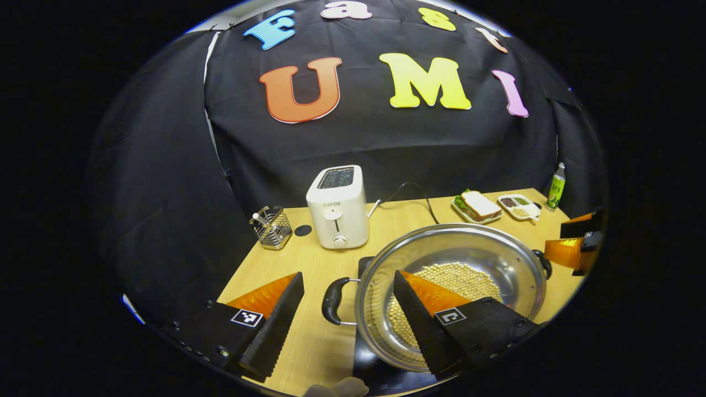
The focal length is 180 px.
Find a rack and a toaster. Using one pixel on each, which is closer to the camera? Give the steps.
Rack: pixel (272, 227), depth ~ 36.7 cm
Toaster: pixel (337, 207), depth ~ 32.4 cm
Comparison: 32.4 < 36.7
Closer to the camera: toaster
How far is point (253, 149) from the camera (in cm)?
52.9
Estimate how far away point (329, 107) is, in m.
0.49
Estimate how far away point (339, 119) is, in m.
0.51
